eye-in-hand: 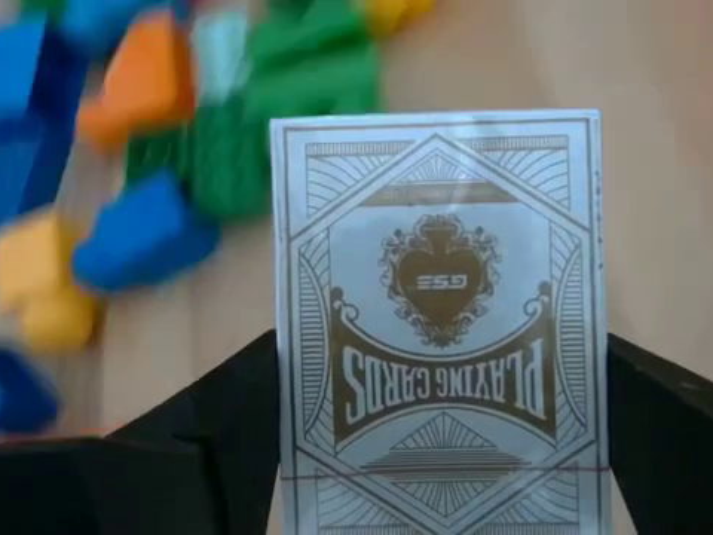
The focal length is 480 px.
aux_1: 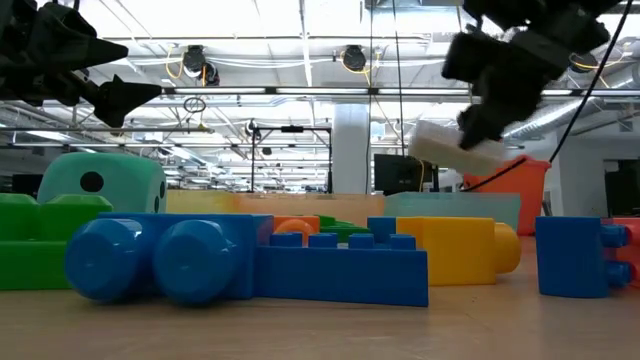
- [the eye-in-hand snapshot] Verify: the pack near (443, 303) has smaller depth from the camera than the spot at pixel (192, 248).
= yes
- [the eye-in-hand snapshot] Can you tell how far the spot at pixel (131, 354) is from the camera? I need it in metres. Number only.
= 0.233
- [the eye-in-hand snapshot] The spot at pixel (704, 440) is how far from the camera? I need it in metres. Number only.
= 0.065
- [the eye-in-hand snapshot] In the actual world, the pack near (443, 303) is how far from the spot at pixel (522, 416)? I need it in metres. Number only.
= 0.027
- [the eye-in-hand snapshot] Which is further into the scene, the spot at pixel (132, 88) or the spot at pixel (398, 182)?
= spot at pixel (132, 88)
